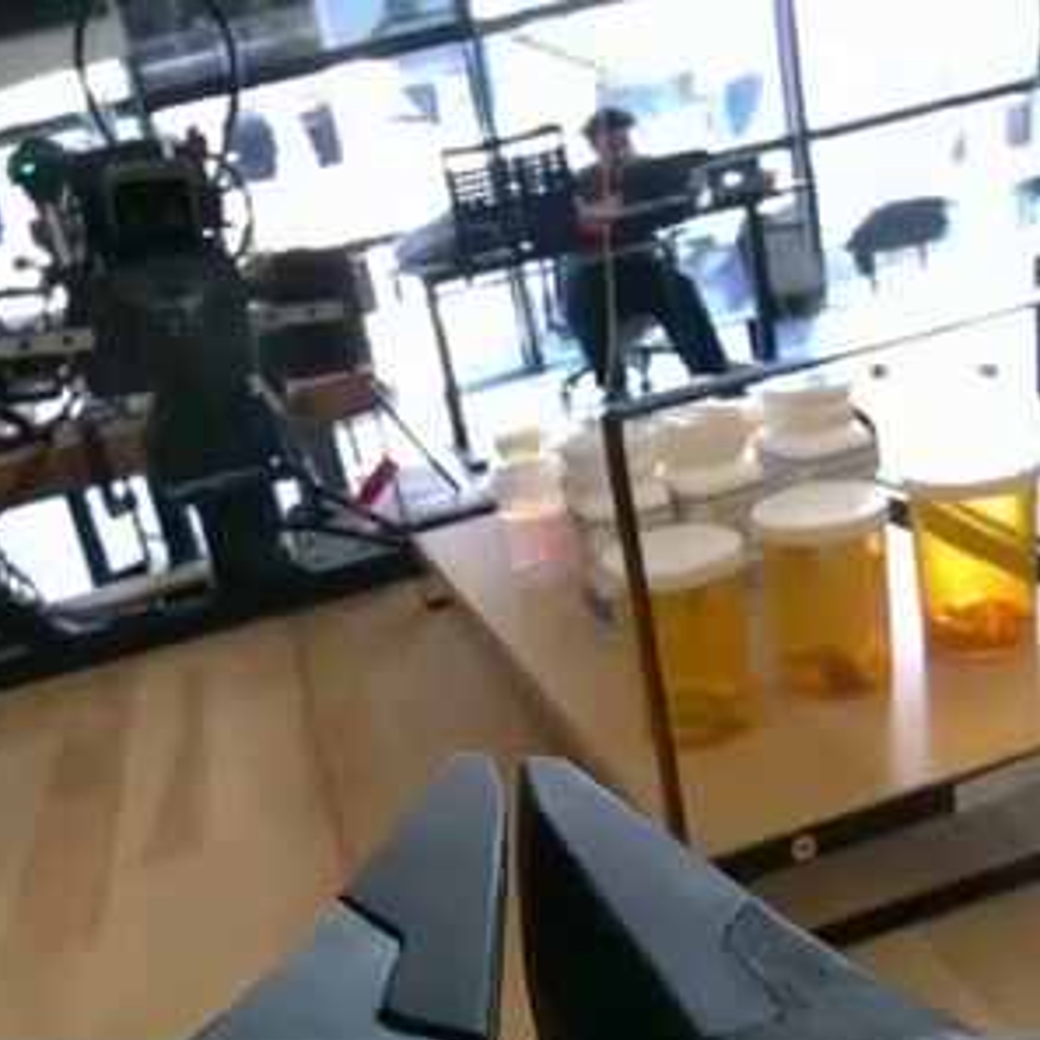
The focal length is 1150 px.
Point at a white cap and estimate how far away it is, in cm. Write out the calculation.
Position in the image: (814, 512)
Endpoints: (753, 524), (887, 501)
Size in pixels = √((887 − 753)² + (524 − 501)²) = 136 px
True size ≈ 4.2 cm
Distance = focal length × true size ÷ size in pixels = 1150 × 4.2 ÷ 136 = 35.5 cm
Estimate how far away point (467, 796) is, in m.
0.095
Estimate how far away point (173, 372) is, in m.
0.557
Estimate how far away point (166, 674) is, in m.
0.696
